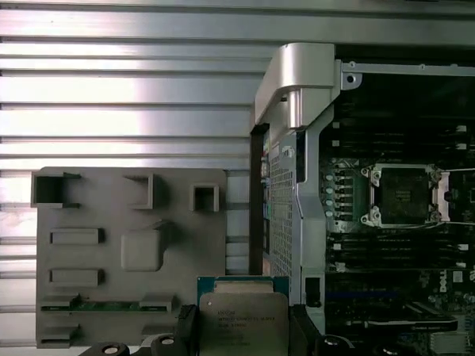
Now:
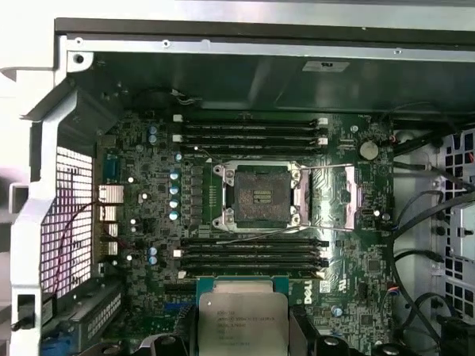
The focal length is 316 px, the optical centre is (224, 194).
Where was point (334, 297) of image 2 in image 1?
[465, 286]
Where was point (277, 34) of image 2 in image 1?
out of view
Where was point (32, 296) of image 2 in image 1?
[317, 279]
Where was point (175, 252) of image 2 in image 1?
[335, 245]
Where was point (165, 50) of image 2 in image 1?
[420, 73]
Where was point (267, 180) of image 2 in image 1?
[408, 181]
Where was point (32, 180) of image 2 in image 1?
[298, 180]
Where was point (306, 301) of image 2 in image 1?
[441, 290]
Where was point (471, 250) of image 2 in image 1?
out of view
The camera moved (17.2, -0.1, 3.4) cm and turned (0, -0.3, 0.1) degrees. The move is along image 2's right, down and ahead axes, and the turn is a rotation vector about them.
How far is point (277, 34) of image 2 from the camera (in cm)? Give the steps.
In image 1: out of view, so can't triangulate
Depth ≈ 18.2 cm
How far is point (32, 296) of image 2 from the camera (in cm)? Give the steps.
In image 1: (317, 279)
Lens distortion: small
Corrected for the turn = (317, 279) rotated by (0, 0.3, -0.1) degrees = (319, 279)
Disparity in x = 319 − 32 = 287 px
Pixels from centre = 319 − 224 = 95 px
Depth = (focal length × move right − pixels from centre × move ahead) / disparity = (316 × 17.2 − 95 × 3.4) / 287 = (5435.2 − 323) / 287 = 5112.2 / 287 = 17.8 cm
